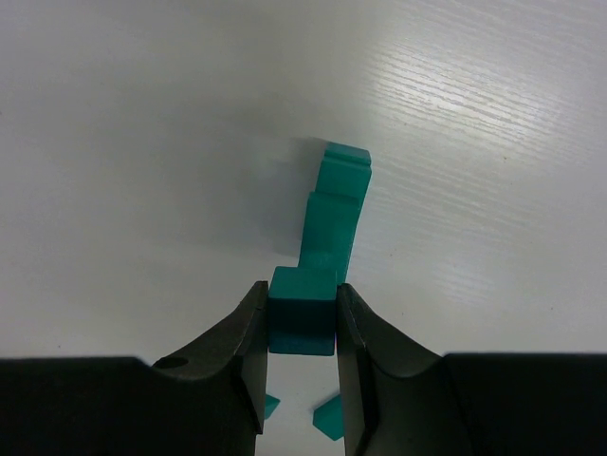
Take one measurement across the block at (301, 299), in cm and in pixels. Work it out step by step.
Real span ≈ 3.3 cm
Edges: (299, 353), (303, 268)
Apparent span = √((303 − 299)² + (353 − 268)²) = 85 px
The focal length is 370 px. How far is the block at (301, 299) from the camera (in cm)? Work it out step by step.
Depth = focal length × real span / apparent span = 370 × 3.3 / 85 = 14.4 cm
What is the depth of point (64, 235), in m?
0.254
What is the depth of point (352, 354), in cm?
8.5
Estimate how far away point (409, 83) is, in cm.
19.6
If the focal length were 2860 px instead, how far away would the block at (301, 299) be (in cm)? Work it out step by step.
Depth = focal length × real span / apparent span = 2860 × 3.3 / 85 = 111.0 cm
